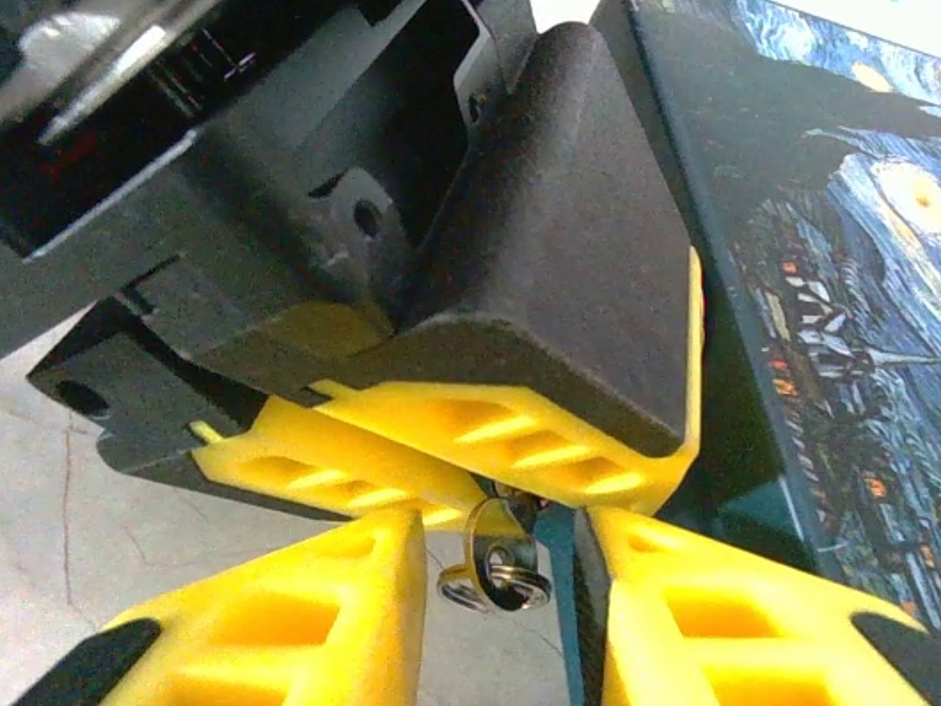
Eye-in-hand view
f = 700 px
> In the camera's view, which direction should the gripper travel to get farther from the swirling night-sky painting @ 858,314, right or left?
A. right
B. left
B
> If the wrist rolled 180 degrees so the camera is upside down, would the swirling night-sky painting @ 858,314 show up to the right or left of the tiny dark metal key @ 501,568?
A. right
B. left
B
